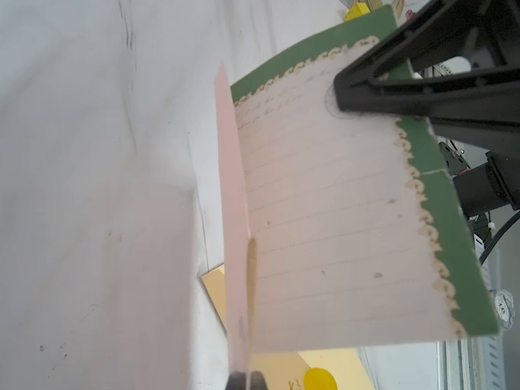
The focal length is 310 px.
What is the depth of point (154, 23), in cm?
32.0
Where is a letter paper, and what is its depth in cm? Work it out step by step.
Pixel: (327, 233)
Endpoints: (281, 53), (366, 345)
Size in pixels = √((366 - 281)² + (345 - 53)²) = 304 px
Actual size ≈ 11.9 cm
Distance = focal length × actual size / size in pixels = 310 × 11.9 / 304 = 12.1 cm
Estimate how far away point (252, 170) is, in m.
0.137
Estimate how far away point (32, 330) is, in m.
0.190
